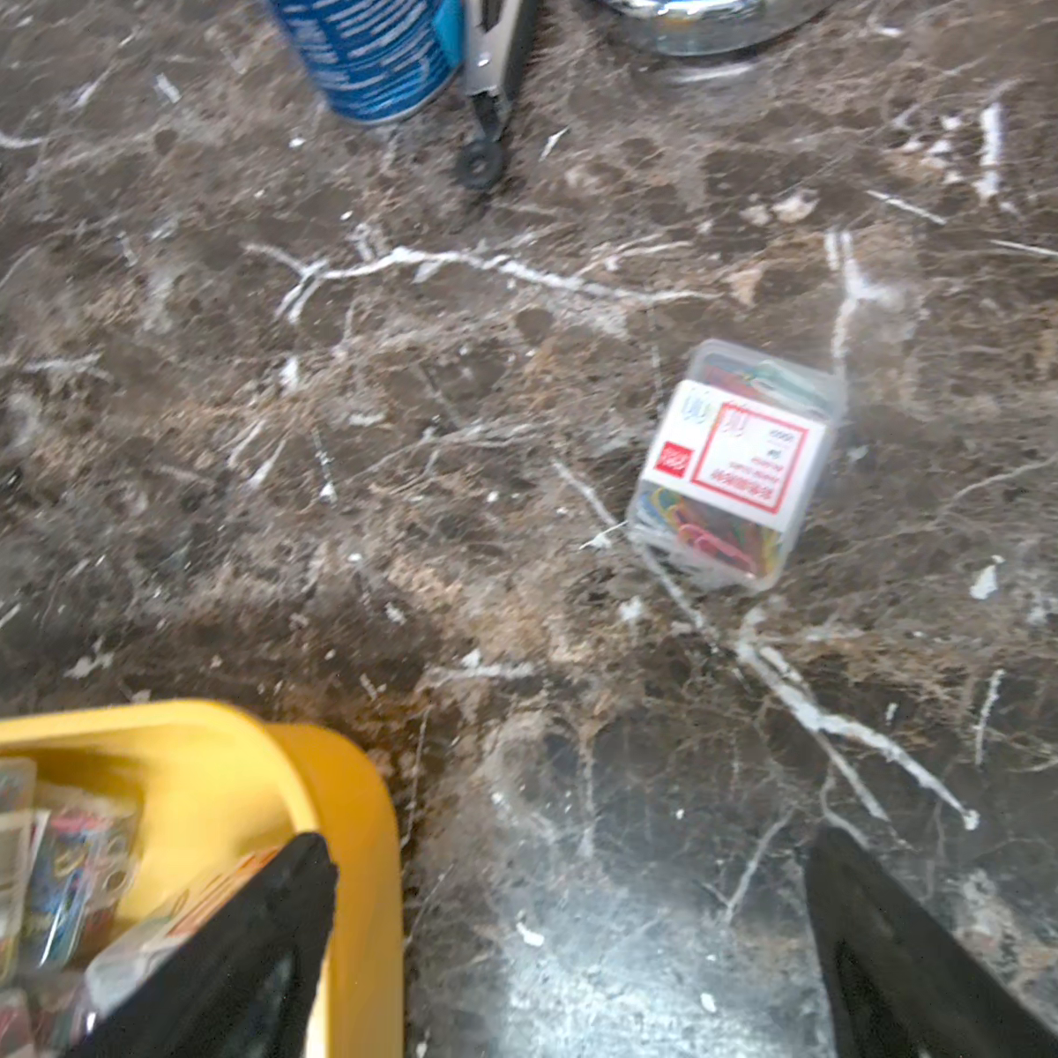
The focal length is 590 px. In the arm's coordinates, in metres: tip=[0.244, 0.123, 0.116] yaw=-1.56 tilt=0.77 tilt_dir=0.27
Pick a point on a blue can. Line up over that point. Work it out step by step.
Blue can: at (382, 60)
Spot straight below the gripper: (649, 781)
Error right in the image ≈ -0.106 m
Error up in the image ≈ 0.277 m
Image right, in the arm's axes = (cos(yaw), sin(yaw)) = (cos(-1.56), sin(-1.56)) = (0.011, -1.000)
Image up, in the arm's axes = (-sin(yaw), cos(yaw)) = (1.000, 0.011)
Move = error right × image right + error up × image up = -0.106 × (0.011, -1.000) + 0.277 × (1.000, 0.011) = (0.276, 0.109) m
Target = tip + move = (0.244, 0.123) + (0.276, 0.109) = (0.520, 0.232) m
Length of the move = √(0.276² + 0.109²) = 0.297 m
Already lined up (within 0.02 m)? 0.297 ≥ 0.02, so no
